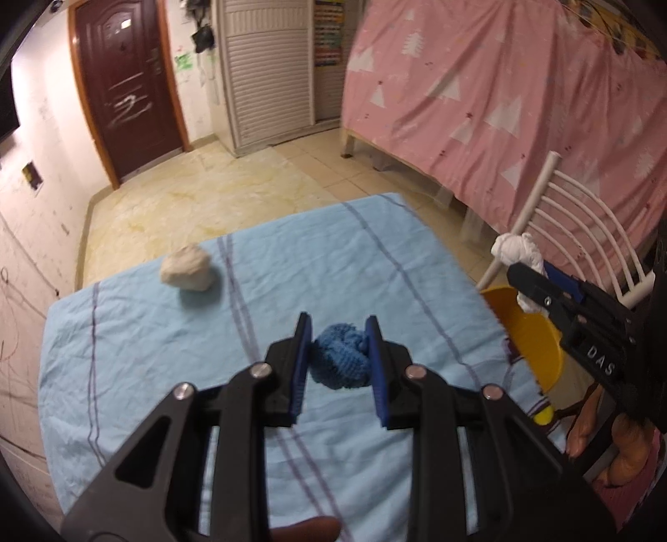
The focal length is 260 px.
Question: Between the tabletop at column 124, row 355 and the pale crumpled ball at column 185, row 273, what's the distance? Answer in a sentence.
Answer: distance from the tabletop at column 124, row 355 to the pale crumpled ball at column 185, row 273 is roughly 4.7 inches

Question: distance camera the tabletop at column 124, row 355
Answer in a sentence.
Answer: The distance from the camera to the tabletop at column 124, row 355 comes out to 7.4 inches.

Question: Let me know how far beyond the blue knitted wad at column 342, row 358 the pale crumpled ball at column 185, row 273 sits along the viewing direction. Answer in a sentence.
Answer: Along the optical axis, the pale crumpled ball at column 185, row 273 is offset behind the blue knitted wad at column 342, row 358 by 4.5 inches.

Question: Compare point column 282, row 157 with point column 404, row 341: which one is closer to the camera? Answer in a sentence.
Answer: Between point column 282, row 157 and point column 404, row 341, the one that comes first in depth is point column 404, row 341.

